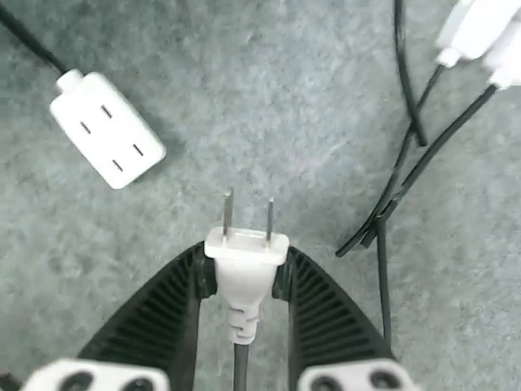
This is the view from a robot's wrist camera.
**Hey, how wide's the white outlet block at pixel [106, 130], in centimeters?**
3.2 centimeters

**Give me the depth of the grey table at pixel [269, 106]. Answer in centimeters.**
20.3 centimeters

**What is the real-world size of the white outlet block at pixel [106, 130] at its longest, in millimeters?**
57 millimeters

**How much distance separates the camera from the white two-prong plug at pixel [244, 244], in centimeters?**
12.0 centimeters

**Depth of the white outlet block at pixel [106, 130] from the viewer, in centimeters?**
17.1 centimeters

